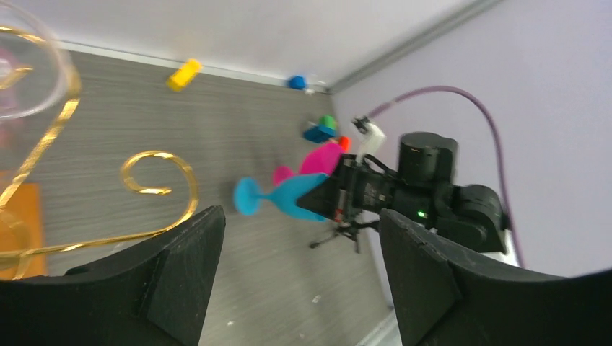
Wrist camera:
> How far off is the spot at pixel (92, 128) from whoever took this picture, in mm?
The spot at pixel (92, 128) sits about 494 mm away.
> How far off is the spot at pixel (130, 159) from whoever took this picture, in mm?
The spot at pixel (130, 159) sits about 524 mm away.
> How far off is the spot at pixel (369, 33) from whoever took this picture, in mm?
The spot at pixel (369, 33) sits about 769 mm away.
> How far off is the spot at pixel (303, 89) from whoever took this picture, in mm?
The spot at pixel (303, 89) sits about 919 mm away.
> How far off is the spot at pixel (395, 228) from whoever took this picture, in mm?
The spot at pixel (395, 228) sits about 120 mm away.
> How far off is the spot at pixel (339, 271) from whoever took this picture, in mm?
The spot at pixel (339, 271) sits about 822 mm away.
